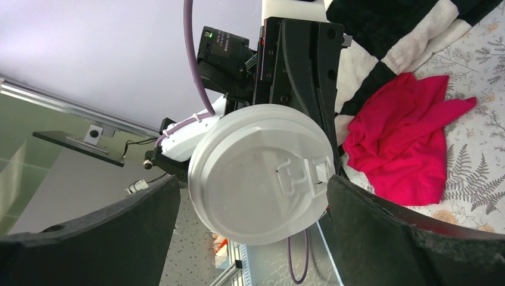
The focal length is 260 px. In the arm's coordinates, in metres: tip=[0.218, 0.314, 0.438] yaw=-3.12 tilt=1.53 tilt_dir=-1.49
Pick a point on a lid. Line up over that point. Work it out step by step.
Lid: at (256, 173)
Where the gripper would land: (253, 177)
Offset right in the picture: about 0.001 m
Offset up in the picture: about 0.003 m
Picture right, in the arm's axes = (cos(yaw), sin(yaw)) = (cos(-3.12), sin(-3.12)) = (-1.000, -0.022)
Picture up, in the arm's axes = (-sin(yaw), cos(yaw)) = (0.022, -1.000)
Move = offset right * picture right + offset up * picture up = 0.001 * (-1.000, -0.022) + 0.003 * (0.022, -1.000) = (-0.001, -0.003) m
New position = tip + move = (0.218, 0.314) + (-0.001, -0.003) = (0.217, 0.311) m
Length of the move = sqrt((-0.001)^2 + (-0.003)^2) = 0.003 m
Lined up before moving (within 0.02 m)? 0.003 < 0.02, so yes
